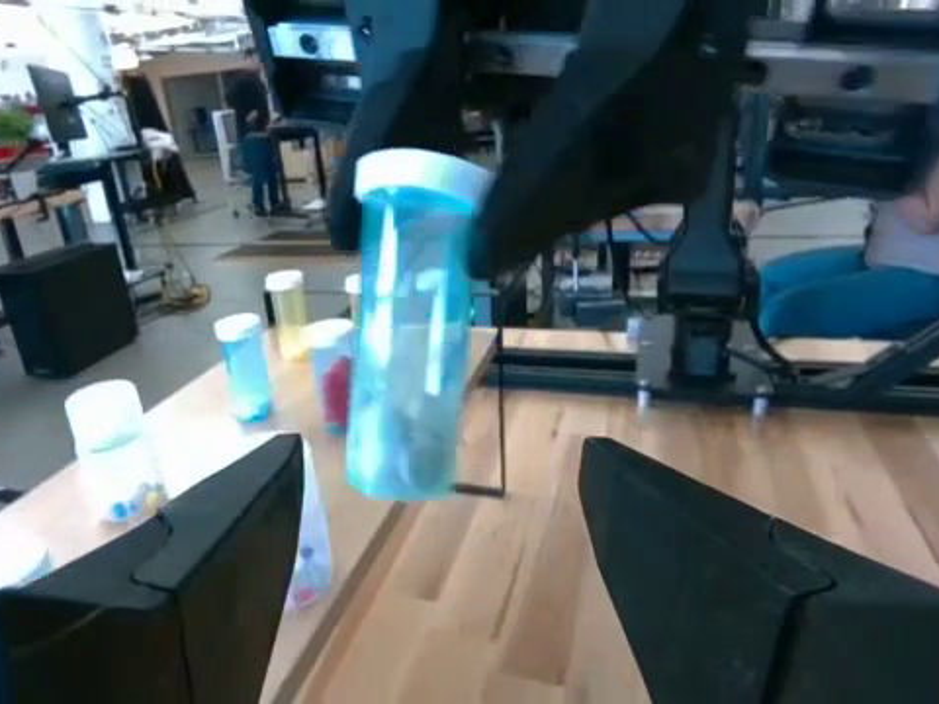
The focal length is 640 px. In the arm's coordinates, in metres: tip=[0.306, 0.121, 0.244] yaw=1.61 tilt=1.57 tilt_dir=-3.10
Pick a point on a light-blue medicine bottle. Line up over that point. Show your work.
Light-blue medicine bottle: at (409, 343)
Spot straight below the gripper: below the picture
Offset right in the picture ≈ -0.006 m
Offset up in the picture ≈ 0.020 m
Picture right, in the arm's axes = (cos(yaw), sin(yaw)) = (cos(1.61), sin(1.61)) = (-0.039, 0.999)
Picture up, in the arm's axes = (-sin(yaw), cos(yaw)) = (-0.999, -0.039)
Move = offset right × picture right + offset up × picture up = -0.006 × (-0.039, 0.999) + 0.020 × (-0.999, -0.039) = (-0.020, -0.007) m
Target = tip + move = (0.306, 0.121) + (-0.020, -0.007) = (0.286, 0.114) m
Length of the move = √((-0.020)² + (-0.007)²) = 0.021 m
Already lined up (within 0.02 m)? 0.021 ≥ 0.02, so no
